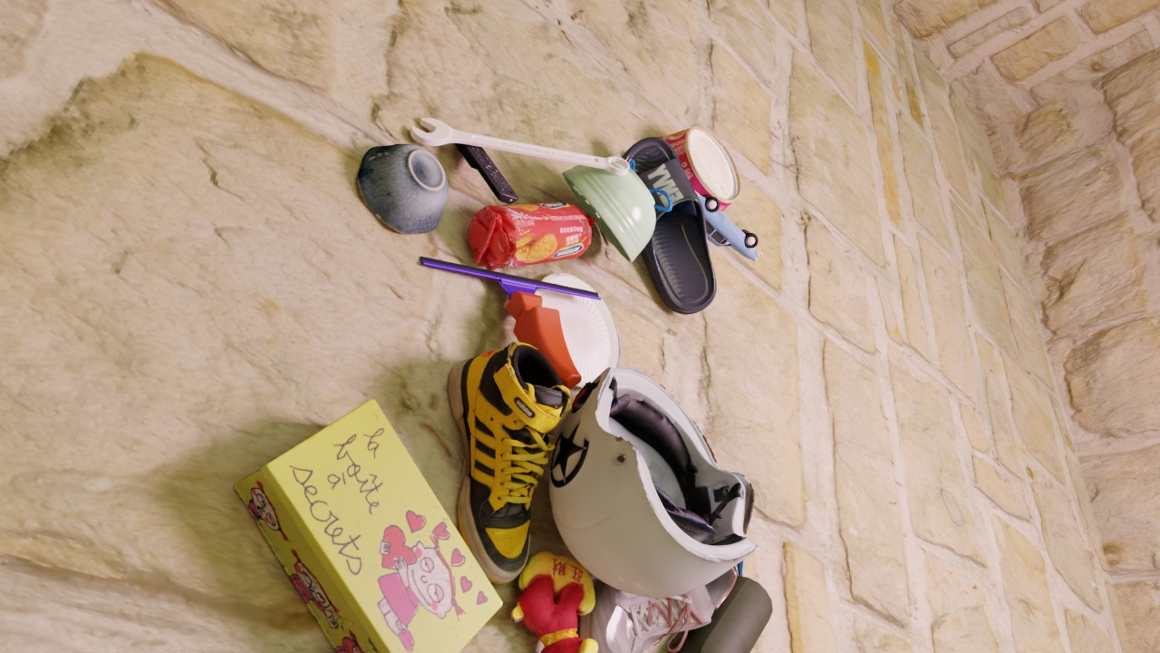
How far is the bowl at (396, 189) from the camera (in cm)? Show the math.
Opposite edges: (356, 187), (448, 187)
Real size parallel to the image plane ≈ 10.1 cm
Size in pixels = 448 − 356 = 92 px
Focal length ≈ 830 px
Distance from the camera = focal length × real size / size in pixels = 830 × 10.1 / 92 = 91.1 cm
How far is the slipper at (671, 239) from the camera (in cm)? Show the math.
Opposite edges: (655, 136), (686, 314)
Real size parallel to the image plane ≈ 26.1 cm
Size in pixels = √((686 − 655)² + (314 − 136)²) = 181 px
Distance from the camera = focal length × real size / size in pixels = 830 × 26.1 / 181 = 119.7 cm
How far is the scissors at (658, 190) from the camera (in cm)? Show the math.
Opposite edges: (633, 154), (633, 222)
Real size parallel to the image plane ≈ 9.6 cm
Size in pixels = 222 − 154 = 68 px
Distance from the camera = focal length × real size / size in pixels = 830 × 9.6 / 68 = 117.2 cm
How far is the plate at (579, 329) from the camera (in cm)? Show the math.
Opposite edges: (554, 272), (600, 374)
Real size parallel to the image plane ≈ 14.2 cm
Size in pixels = √((600 − 554)² + (374 − 272)²) = 112 px
Distance from the camera = focal length × real size / size in pixels = 830 × 14.2 / 112 = 105.2 cm
